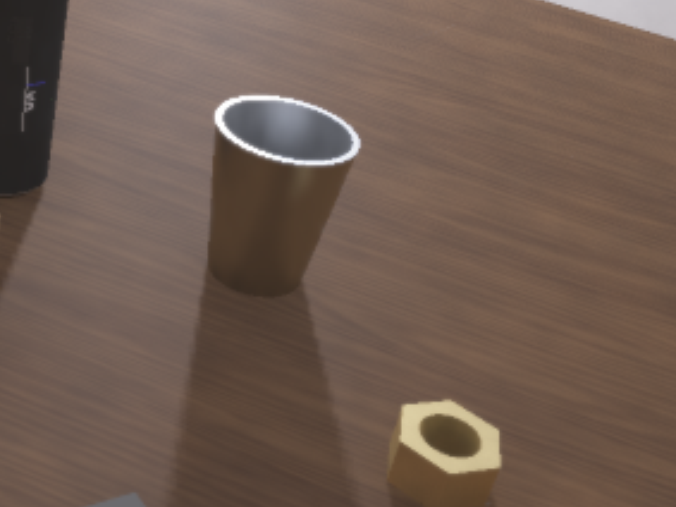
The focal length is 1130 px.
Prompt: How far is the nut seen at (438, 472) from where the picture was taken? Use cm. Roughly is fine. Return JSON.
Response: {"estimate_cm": 42}

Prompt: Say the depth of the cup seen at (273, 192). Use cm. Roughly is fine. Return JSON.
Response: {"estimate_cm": 49}

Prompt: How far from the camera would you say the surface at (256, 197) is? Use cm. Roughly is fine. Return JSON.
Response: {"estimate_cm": 49}

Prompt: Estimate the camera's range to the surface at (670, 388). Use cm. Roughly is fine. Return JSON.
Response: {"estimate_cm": 54}

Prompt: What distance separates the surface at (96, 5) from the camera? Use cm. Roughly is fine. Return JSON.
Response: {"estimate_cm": 79}

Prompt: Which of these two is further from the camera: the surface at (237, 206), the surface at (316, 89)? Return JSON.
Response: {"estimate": "surface at (316, 89)"}

